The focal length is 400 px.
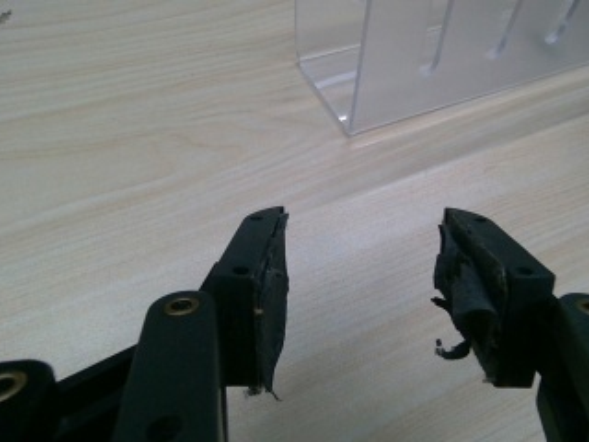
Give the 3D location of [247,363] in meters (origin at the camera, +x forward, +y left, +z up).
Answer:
(0.076, 0.009, -0.027)

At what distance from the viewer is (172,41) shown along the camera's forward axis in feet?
0.784

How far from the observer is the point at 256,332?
0.245 ft

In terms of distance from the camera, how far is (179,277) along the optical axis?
0.511 feet

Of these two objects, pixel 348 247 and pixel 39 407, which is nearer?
pixel 39 407

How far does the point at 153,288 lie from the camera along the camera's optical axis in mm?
153

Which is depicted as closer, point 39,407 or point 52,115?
point 39,407

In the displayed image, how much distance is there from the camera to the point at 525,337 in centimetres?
7.2

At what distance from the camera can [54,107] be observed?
20.8 centimetres

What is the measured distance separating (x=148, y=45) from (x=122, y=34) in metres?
0.020

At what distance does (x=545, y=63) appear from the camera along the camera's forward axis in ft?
0.678

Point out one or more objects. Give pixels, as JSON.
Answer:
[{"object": "clear rack", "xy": [492, 56]}]

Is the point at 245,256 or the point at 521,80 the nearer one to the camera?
the point at 245,256

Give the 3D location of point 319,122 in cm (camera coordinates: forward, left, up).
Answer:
(20.2, -1.3, 5.0)

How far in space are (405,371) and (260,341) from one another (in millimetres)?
79

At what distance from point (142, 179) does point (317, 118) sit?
0.288ft

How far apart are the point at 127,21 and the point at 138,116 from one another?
87 millimetres

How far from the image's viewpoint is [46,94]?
0.213 metres
